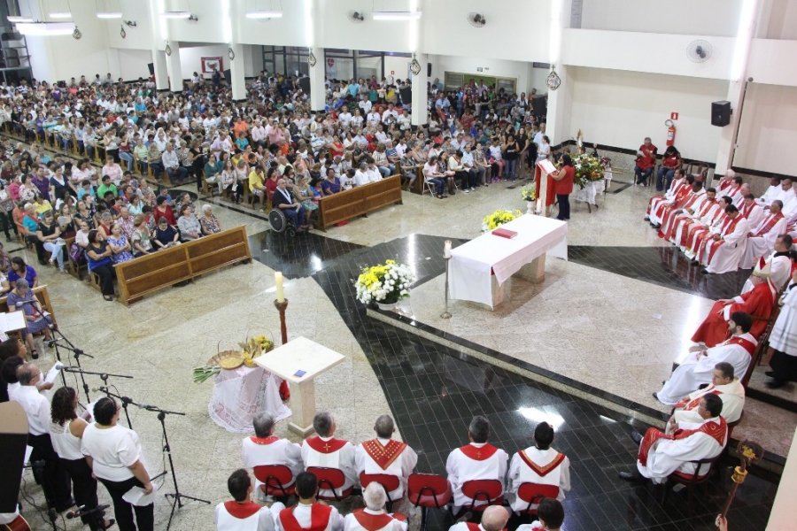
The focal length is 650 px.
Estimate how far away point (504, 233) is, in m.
8.883
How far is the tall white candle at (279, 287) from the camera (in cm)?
616.8
